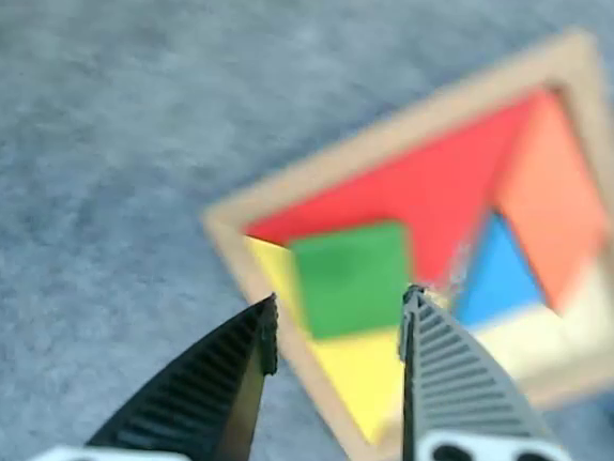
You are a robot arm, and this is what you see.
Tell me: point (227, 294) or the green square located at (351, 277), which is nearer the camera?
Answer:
the green square located at (351, 277)
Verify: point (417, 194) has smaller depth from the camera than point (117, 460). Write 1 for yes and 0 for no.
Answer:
0
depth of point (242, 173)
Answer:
about 15.3 cm
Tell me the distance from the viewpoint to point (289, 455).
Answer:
about 19.3 cm
